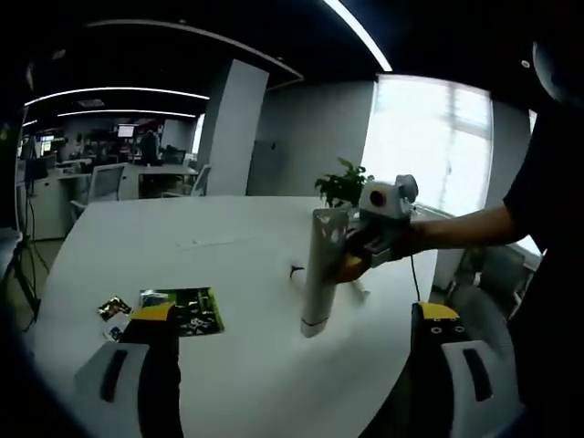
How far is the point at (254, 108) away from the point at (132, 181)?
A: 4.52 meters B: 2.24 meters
B
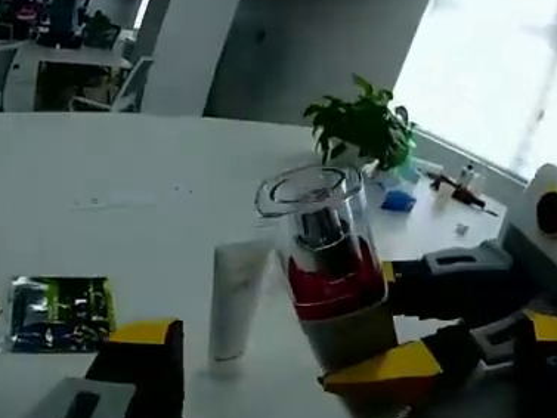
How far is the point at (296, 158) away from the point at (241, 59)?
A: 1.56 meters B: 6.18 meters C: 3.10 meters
C
